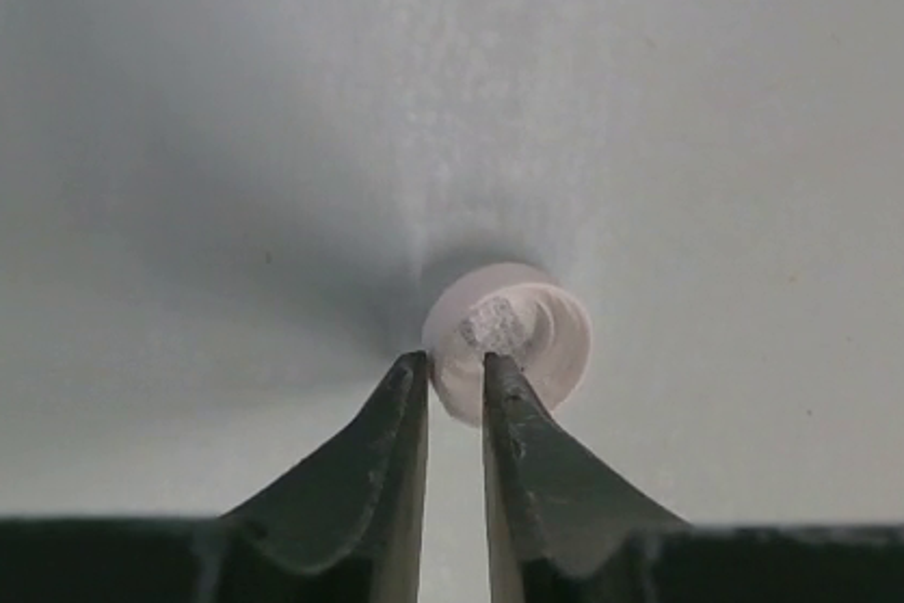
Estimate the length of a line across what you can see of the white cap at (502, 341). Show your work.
Real size ≈ 3.1 cm
Endpoints: (432, 356), (588, 323)
Size in the image = √((588 − 432)² + (356 − 323)²) = 159 px
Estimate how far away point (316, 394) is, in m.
0.15
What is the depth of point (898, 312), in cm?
19.5
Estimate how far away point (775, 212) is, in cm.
16.8
